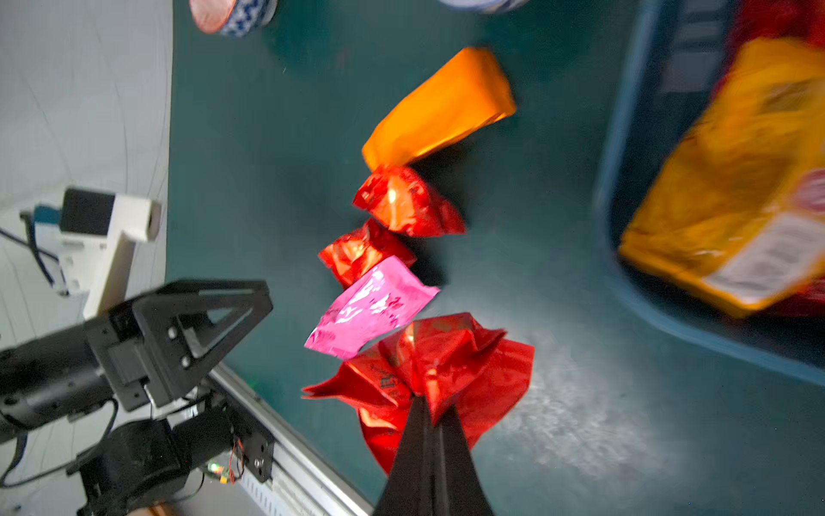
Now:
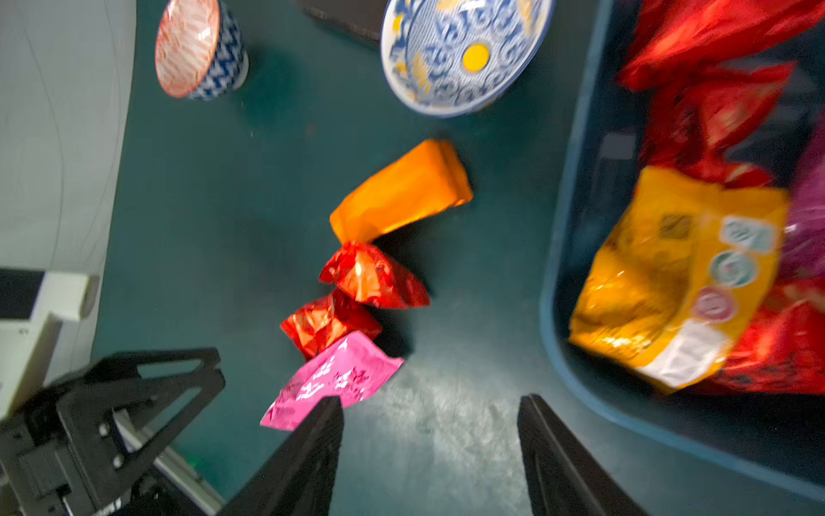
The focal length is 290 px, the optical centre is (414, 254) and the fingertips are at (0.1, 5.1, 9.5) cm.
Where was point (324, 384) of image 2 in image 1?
[361, 309]
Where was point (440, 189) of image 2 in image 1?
[478, 103]
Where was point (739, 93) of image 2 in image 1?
out of view
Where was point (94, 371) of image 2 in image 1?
[163, 289]
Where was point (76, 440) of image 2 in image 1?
[150, 338]
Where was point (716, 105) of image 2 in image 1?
out of view
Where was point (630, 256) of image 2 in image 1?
[714, 146]
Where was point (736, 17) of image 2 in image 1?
out of view
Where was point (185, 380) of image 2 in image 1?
[238, 299]
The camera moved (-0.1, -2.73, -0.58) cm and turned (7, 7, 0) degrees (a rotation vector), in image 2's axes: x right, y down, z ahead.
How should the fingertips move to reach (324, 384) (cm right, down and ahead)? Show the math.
In image 1: (361, 309)
Lens distortion: small, but non-square pixels can throw off triangulation
Depth ≈ 24.4 cm
Right of the camera ≈ -7.7 cm
Down from the camera ≈ 10.2 cm
From the fingertips = (right, down, depth) - fingertips = (-7.7, 10.2, 24.4) - (0.1, 5.1, 9.5) = (-7.8, 5.1, 14.9) cm
Between the fingers? no
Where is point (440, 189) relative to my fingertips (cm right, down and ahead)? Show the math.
In image 1: (478, 103)
Lens distortion: small, but non-square pixels can throw off triangulation
Depth ≈ 22.6 cm
Right of the camera ≈ 2.0 cm
Down from the camera ≈ -4.7 cm
From the fingertips = (right, down, depth) - fingertips = (2.0, -4.7, 22.6) - (0.1, 5.1, 9.5) = (1.9, -9.8, 13.1) cm
Between the fingers? no
